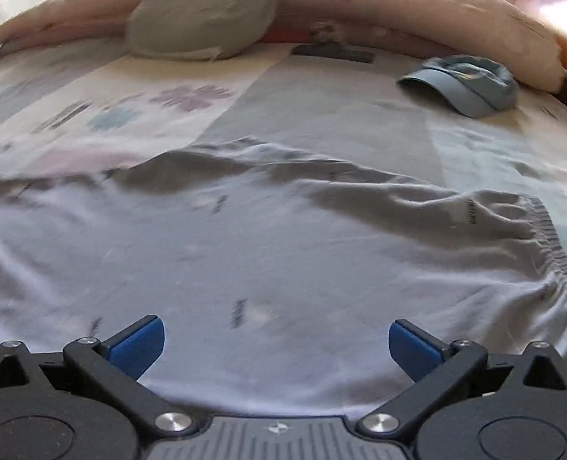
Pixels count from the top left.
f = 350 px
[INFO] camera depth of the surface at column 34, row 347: 6 inches
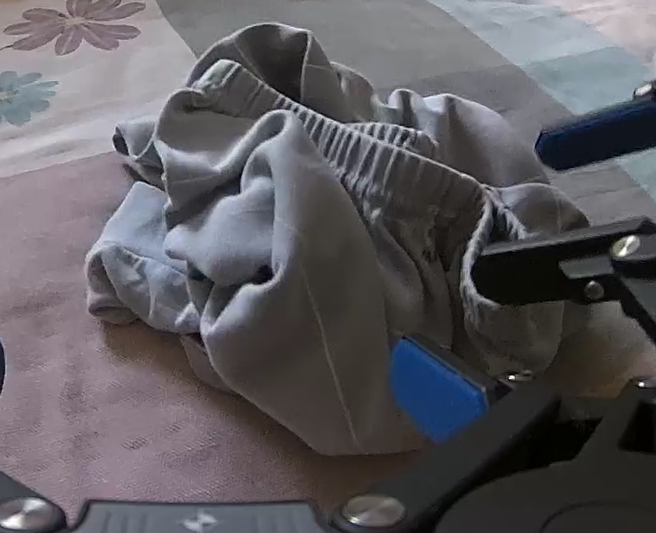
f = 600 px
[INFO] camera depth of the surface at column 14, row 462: 8 inches
